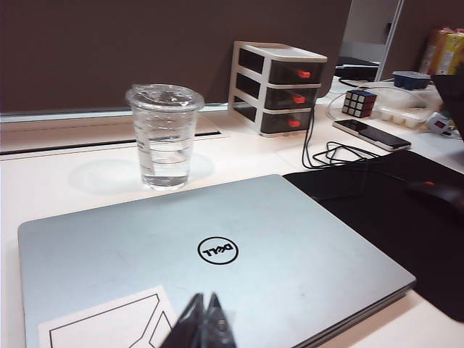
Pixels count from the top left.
Operator: Moving your eyes upward from the bottom of the picture, which do you hit first: the laptop or the cup? Return JSON.
Robot: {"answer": "the laptop"}
Operator: If the camera were rotated 180 degrees about its viewing axis, would the cup appear to the right of the gripper? Return JSON.
Robot: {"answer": "yes"}
